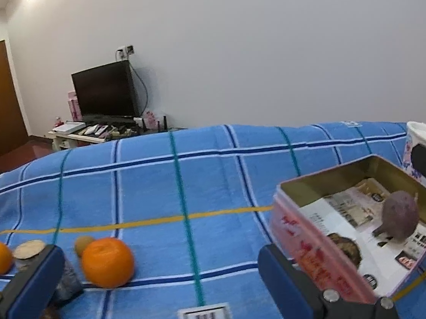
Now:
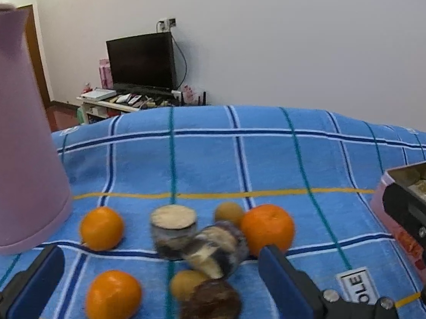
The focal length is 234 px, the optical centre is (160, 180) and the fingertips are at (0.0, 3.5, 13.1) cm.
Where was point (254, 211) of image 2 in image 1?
[90, 244]
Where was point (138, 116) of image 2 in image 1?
[41, 161]
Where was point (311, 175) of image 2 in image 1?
[192, 200]
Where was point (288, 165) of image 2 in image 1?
[166, 192]
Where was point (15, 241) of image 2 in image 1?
out of view
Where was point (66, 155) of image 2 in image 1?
out of view
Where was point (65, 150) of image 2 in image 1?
out of view
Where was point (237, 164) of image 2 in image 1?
[112, 197]
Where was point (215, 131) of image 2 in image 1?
[97, 169]
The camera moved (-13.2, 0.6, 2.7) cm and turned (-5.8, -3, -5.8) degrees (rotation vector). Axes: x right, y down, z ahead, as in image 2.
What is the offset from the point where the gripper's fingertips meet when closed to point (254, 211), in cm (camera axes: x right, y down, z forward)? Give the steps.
In image 1: (90, 244)
Lens distortion: too large to triangulate
Depth by eye ≈ 17.5 cm
Right of the camera ≈ 7.5 cm
Down from the camera ≈ 2.5 cm
From the fingertips = (right, down, depth) - fingertips = (7.5, 2.5, 17.5) - (0.0, 3.5, 13.1) = (7.5, -1.0, 4.4) cm
Between the fingers? no
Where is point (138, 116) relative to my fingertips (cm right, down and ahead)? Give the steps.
In image 1: (41, 161)
Lens distortion: too large to triangulate
Depth by eye ≈ 30.4 cm
Right of the camera ≈ -3.0 cm
Down from the camera ≈ -8.6 cm
From the fingertips = (right, down, depth) - fingertips = (-3.0, -8.6, 30.4) - (0.0, 3.5, 13.1) = (-3.0, -12.1, 17.3) cm
Between the fingers? no
